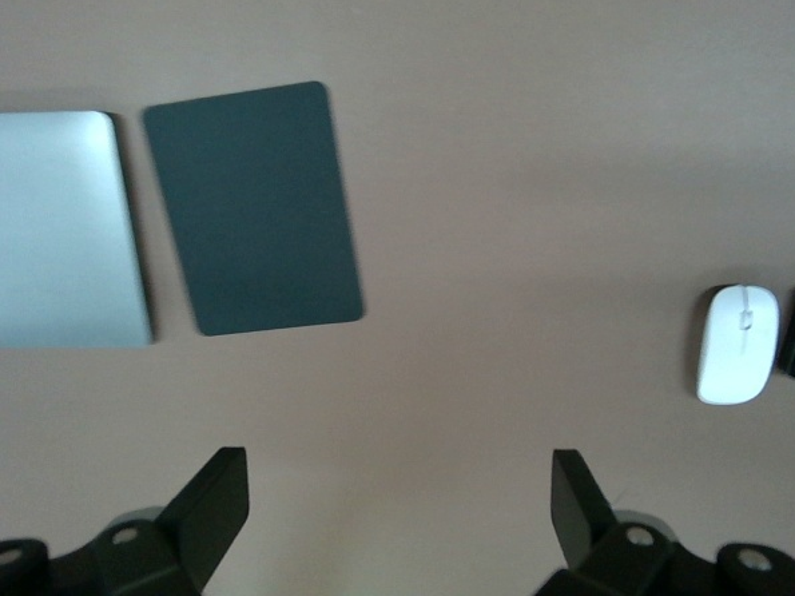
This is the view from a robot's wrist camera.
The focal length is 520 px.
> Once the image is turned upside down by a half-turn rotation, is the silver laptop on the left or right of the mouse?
right
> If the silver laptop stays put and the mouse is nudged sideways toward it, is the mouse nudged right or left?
left
